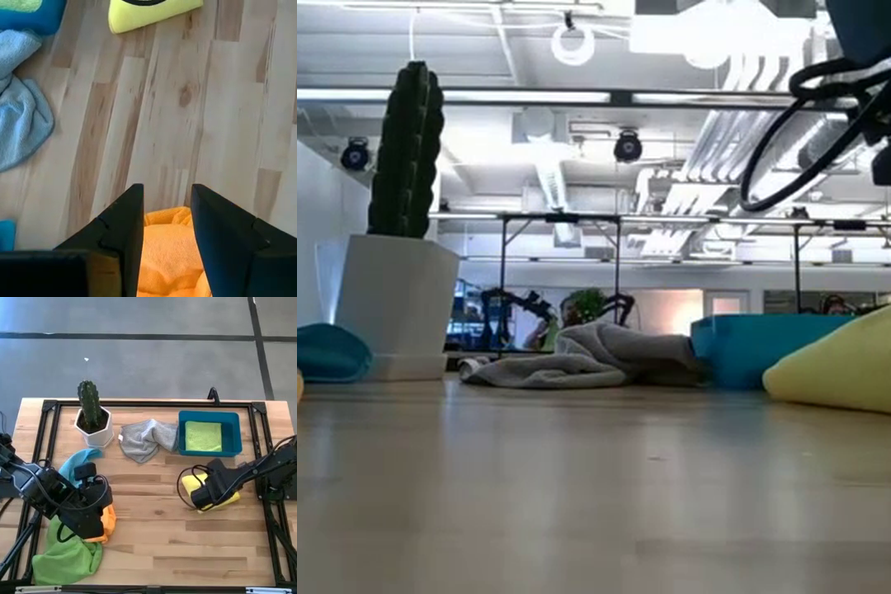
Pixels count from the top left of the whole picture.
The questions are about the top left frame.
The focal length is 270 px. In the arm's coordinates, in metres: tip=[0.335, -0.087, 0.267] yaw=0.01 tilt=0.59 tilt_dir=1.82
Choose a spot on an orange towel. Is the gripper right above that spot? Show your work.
Orange towel: at (166, 251)
Where the gripper would land: (185, 206)
Error right in the image ≈ -0.023 m
Error up in the image ≈ -0.053 m
Image right, in the arm's axes = (cos(yaw), sin(yaw)) = (cos(0.01), sin(0.01)) = (1.000, 0.010)
Image up, in the arm's axes = (-sin(yaw), cos(yaw)) = (-0.010, 1.000)
Move = error right * image right + error up * image up = -0.023 * (1.000, 0.010) + (-0.053) * (-0.010, 1.000) = (-0.022, -0.053) m
Target = tip + move = (0.335, -0.087) + (-0.022, -0.053) = (0.313, -0.140) m
Length of the move = sqrt((-0.022)^2 + (-0.053)^2) = 0.057 m
Lined up (within 0.02 m)? 0.057 >= 0.02, so no
